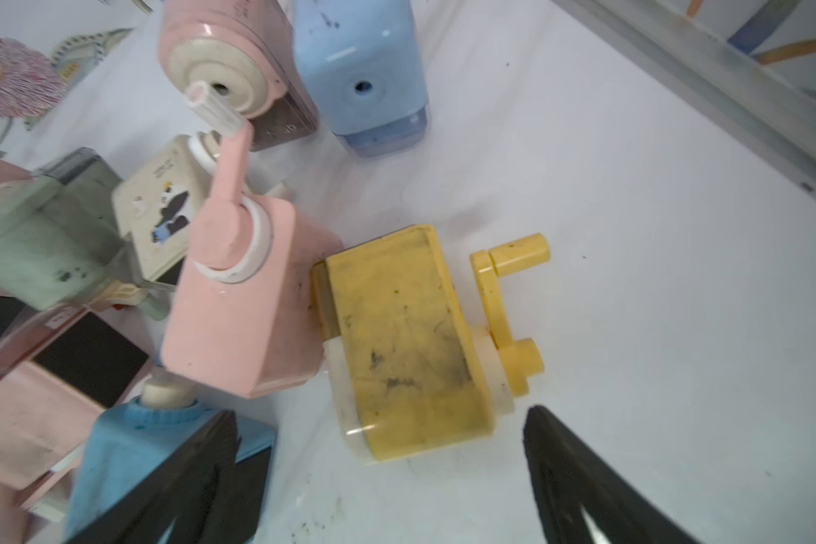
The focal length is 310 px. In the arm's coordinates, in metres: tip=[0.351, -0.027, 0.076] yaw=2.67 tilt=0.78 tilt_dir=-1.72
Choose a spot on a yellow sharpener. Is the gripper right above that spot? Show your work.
Yellow sharpener: pixel (403, 338)
Spot straight below the gripper: (392, 421)
Gap right in the image ≈ 0.005 m
Gap up in the image ≈ 0.027 m
Image right, in the arm's axes = (cos(yaw), sin(yaw)) = (cos(2.67), sin(2.67)) = (-0.891, 0.454)
Image up, in the arm's axes = (-sin(yaw), cos(yaw)) = (-0.454, -0.891)
Move = gap right × image right + gap up × image up = 0.005 × (-0.891, 0.454) + 0.027 × (-0.454, -0.891) = (-0.017, -0.022) m
New position = tip + move = (0.351, -0.027) + (-0.017, -0.022) = (0.334, -0.049) m
Length of the move = √((-0.017)² + (-0.022)²) = 0.028 m
Lined up (within 0.02 m)? 0.028 ≥ 0.02, so no
